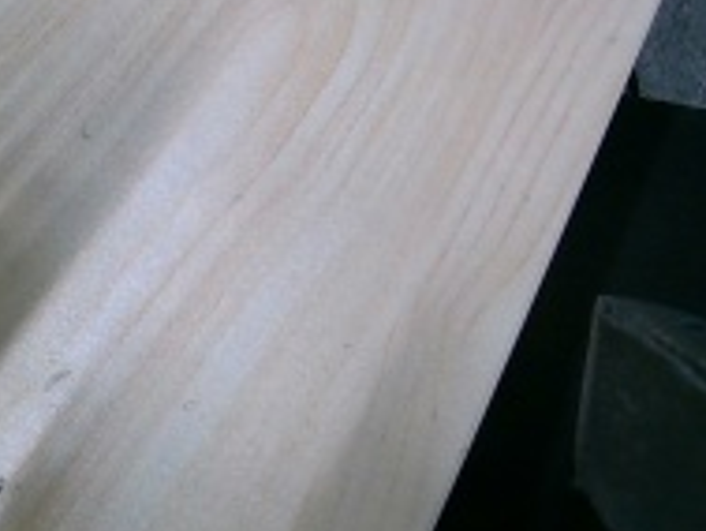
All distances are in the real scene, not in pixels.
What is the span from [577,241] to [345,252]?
156 mm

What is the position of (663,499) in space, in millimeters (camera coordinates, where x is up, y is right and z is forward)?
(-23, 30, 85)

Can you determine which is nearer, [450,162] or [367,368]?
[367,368]

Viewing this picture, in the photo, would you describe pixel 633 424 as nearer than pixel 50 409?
Yes

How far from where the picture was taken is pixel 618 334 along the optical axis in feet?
0.302

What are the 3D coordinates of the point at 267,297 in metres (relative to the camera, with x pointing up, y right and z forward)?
(-0.005, -0.014, 0.132)

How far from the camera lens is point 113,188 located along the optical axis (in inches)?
5.33

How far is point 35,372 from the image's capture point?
118mm

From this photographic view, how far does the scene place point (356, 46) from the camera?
0.160 meters

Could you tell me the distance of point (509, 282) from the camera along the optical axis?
0.465 feet

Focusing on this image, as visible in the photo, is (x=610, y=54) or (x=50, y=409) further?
(x=610, y=54)

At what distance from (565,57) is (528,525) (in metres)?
0.149

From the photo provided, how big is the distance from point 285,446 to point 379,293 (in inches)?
1.20

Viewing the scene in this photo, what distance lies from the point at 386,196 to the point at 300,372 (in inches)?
1.45

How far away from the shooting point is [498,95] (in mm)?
161

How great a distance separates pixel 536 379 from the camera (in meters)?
0.261

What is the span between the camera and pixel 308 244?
0.451 ft

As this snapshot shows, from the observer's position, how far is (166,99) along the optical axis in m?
0.146

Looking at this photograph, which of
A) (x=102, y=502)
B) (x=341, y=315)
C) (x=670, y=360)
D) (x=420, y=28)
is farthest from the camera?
(x=420, y=28)

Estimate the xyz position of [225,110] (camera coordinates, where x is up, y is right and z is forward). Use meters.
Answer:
(0.028, -0.023, 0.148)

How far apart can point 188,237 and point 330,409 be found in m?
0.037

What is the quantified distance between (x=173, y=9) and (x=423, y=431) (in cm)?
9.3

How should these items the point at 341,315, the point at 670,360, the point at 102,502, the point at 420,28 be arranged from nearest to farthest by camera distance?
the point at 670,360
the point at 102,502
the point at 341,315
the point at 420,28
